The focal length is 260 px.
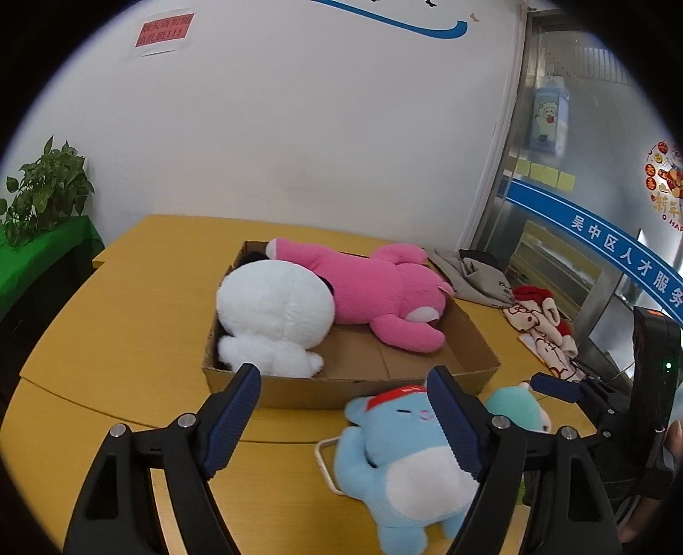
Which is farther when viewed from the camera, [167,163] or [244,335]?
[167,163]

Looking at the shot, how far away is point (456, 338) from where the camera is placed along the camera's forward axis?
1.605 feet

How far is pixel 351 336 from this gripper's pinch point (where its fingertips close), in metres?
0.339

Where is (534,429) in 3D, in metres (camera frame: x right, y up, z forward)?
(0.258, -0.180, 0.249)

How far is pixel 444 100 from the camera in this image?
0.731 metres

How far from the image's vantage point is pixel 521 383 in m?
0.355

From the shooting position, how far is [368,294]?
1.498 feet

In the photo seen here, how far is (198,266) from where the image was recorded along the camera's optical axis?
1.792 feet

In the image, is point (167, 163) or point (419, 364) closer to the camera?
point (419, 364)

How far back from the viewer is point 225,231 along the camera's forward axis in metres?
0.746

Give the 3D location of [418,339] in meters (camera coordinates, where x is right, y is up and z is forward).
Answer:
(0.133, -0.078, 0.446)

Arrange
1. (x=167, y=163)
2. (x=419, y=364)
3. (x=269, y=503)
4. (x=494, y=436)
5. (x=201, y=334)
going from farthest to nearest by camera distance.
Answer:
(x=167, y=163) → (x=419, y=364) → (x=201, y=334) → (x=269, y=503) → (x=494, y=436)

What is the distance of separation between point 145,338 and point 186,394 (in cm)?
13.8

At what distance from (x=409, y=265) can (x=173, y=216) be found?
0.830m

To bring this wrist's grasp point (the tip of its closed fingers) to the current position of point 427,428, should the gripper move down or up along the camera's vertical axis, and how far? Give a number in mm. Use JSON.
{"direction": "down", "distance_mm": 97}

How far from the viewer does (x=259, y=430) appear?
0.280 m

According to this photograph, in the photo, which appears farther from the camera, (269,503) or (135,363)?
(135,363)

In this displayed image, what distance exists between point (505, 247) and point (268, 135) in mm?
1042

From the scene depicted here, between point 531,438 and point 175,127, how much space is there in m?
1.051

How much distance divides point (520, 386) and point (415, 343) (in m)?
0.205

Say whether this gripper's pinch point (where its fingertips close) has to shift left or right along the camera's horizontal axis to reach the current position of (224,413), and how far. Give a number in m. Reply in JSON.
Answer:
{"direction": "left", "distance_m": 0.042}

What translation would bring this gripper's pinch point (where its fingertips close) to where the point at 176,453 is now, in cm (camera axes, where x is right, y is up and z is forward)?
(-5.1, -1.4, -7.3)

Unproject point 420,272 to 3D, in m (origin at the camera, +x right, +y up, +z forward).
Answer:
(0.152, 0.045, 0.499)

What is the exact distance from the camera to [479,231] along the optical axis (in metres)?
1.051

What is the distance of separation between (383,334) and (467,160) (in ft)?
2.849

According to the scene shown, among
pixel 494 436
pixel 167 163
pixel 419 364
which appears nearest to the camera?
pixel 494 436

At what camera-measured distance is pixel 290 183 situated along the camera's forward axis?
32.94 inches
